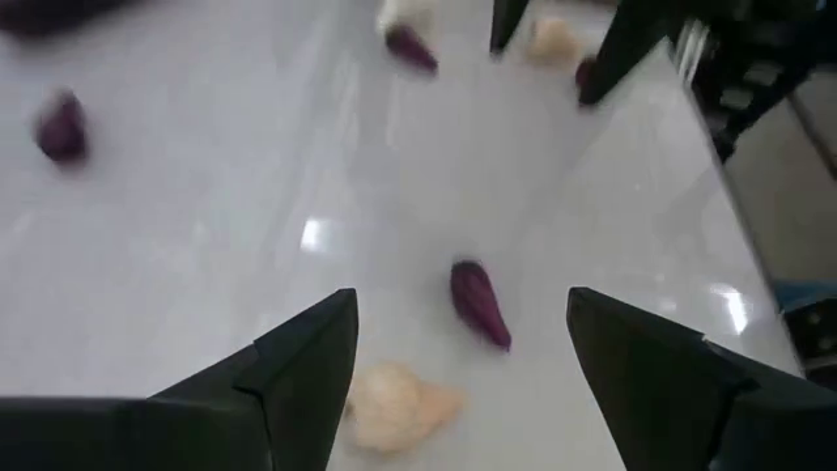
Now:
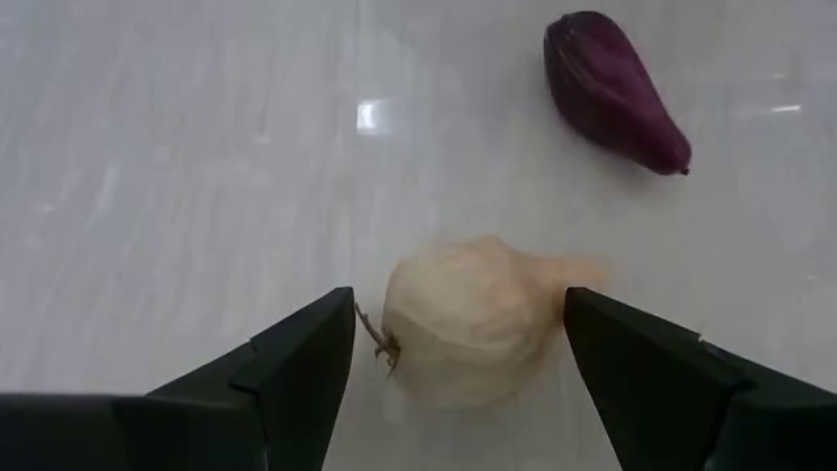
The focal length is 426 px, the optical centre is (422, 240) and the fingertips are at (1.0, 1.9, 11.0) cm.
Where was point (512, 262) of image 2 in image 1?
[413, 382]
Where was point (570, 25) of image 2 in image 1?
[466, 270]
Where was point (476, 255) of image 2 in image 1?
[397, 371]
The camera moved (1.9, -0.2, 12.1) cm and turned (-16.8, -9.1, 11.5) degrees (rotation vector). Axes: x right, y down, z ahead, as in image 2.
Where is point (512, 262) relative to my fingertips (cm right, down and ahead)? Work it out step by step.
In image 1: (413, 382)
Lens distortion: small, but the parallax is too slight for a reliable depth
Estimated depth ≈ 10.7 cm
Right of the camera = (x - centre x) × depth / focal length = (512 - 422) × 10.7 / 426 = 2.3 cm
Down from the camera = (y - centre y) × depth / focal length = (262 - 240) × 10.7 / 426 = 0.6 cm
From the fingertips = (right, down, depth) - fingertips = (2.3, 0.6, 10.7) - (1.0, 1.9, 11.0) = (1.3, -1.3, -0.3) cm
Is that point where the fingertips would close? maybe
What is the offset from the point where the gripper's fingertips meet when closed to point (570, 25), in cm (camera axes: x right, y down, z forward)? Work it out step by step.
In image 1: (466, 270)
Lens distortion: small
With the camera's turn undone = (466, 270) rotated by (16.8, 9.1, -11.5) degrees = (531, 126)
Parallax in y = 126 - 25 = 101 px
Pixels from centre = 126 - 240 = -114 px
Depth = (focal length × move down - pixels from centre × move ahead) / parallax = (426 × (-0.2) - (-114) × 12.1) / 101 = (-85.2 - (-1379.4)) / 101 = 1294.2 / 101 = 12.8 cm
Right of the camera = (x - centre x) × depth / focal length = (570 - 422) × 12.8 / 426 = 4.4 cm
Down from the camera = (y - centre y) × depth / focal length = (25 - 240) × 12.8 / 426 = -6.5 cm
From the fingertips = (right, down, depth) - fingertips = (4.4, -6.5, 12.8) - (1.0, 1.9, 11.0) = (3.4, -8.4, 1.8) cm
Is that point where the fingertips would close? no
